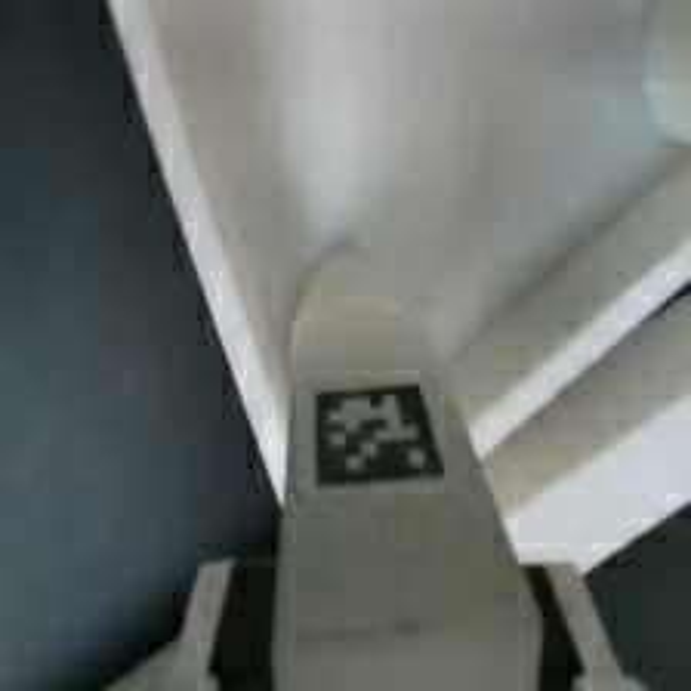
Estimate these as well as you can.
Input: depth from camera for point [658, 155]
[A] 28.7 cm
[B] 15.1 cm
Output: B
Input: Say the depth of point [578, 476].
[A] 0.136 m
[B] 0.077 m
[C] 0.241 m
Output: A
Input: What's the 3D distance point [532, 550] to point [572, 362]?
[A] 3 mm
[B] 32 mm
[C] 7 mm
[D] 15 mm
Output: B
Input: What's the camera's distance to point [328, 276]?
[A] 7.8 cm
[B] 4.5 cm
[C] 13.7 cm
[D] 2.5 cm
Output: C
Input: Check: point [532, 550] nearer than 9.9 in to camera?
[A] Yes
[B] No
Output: A
